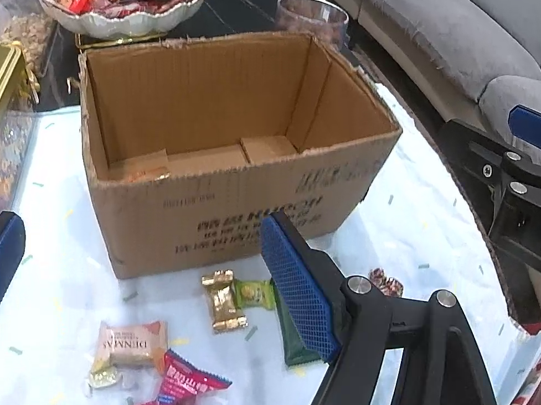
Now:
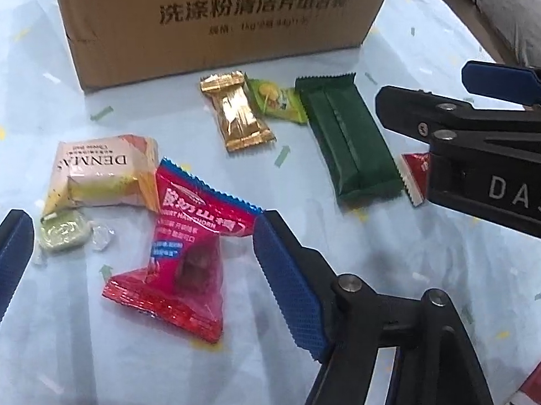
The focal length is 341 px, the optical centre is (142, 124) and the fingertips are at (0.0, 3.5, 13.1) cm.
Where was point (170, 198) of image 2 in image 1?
[171, 371]
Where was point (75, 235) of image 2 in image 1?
[112, 381]
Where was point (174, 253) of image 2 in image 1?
[170, 401]
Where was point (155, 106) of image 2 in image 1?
[168, 293]
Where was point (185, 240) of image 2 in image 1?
[177, 396]
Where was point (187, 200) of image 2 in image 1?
[181, 372]
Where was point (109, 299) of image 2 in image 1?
out of view
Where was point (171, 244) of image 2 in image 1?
[169, 397]
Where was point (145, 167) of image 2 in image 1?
[157, 344]
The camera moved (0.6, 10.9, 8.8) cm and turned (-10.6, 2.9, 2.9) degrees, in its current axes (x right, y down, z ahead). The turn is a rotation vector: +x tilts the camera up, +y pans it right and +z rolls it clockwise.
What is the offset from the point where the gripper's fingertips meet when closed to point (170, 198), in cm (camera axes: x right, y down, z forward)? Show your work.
Same point in image 1: (171, 371)
Lens distortion: too large to triangulate
Depth by eye ≈ 14.5 cm
Right of the camera = (x - centre x) × depth / focal length = (170 - 142) × 14.5 / 341 = 1.2 cm
Down from the camera = (y - centre y) × depth / focal length = (198 - 124) × 14.5 / 341 = 3.1 cm
From the fingertips = (right, down, depth) - fingertips = (1.2, 3.1, 14.5) - (0.0, 3.5, 13.1) = (1.2, -0.4, 1.4) cm
Would the fingertips close on that exact spot? maybe
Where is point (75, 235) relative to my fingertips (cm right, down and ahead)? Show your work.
Same point in image 1: (112, 381)
Lens distortion: too large to triangulate
Depth by eye ≈ 16.0 cm
Right of the camera ≈ -3.3 cm
Down from the camera ≈ 5.5 cm
From the fingertips = (right, down, depth) - fingertips = (-3.3, 5.5, 16.0) - (0.0, 3.5, 13.1) = (-3.3, 2.0, 2.9) cm
Would the fingertips close on that exact spot? no
